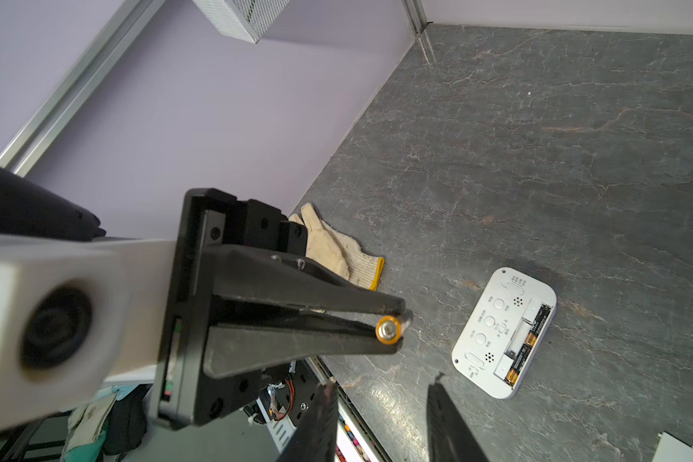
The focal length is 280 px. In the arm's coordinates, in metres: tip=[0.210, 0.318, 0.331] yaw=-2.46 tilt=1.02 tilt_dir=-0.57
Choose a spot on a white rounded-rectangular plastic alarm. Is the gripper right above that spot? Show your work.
White rounded-rectangular plastic alarm: pixel (502, 333)
Spot straight below the gripper: (499, 401)
Offset right in the image ≈ 0.022 m
Offset up in the image ≈ 0.066 m
Image right, in the arm's axes = (cos(yaw), sin(yaw)) = (cos(-2.46), sin(-2.46)) = (-0.777, -0.630)
Image up, in the arm's axes = (-sin(yaw), cos(yaw)) = (0.630, -0.777)
Move = offset right × image right + offset up × image up = 0.022 × (-0.777, -0.630) + 0.066 × (0.630, -0.777) = (0.024, -0.065) m
Goal = tip + move = (0.210, 0.318) + (0.024, -0.065) = (0.234, 0.253) m
Length of the move = √(0.024² + (-0.065)²) = 0.069 m
Lined up (within 0.02 m)? 0.069 ≥ 0.02, so no
